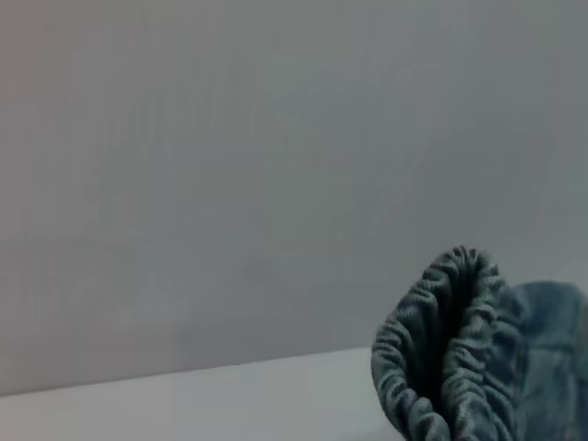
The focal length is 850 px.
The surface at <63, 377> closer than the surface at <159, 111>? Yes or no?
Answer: no
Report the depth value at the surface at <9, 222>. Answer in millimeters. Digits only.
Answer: 358
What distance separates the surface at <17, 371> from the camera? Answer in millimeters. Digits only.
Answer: 413
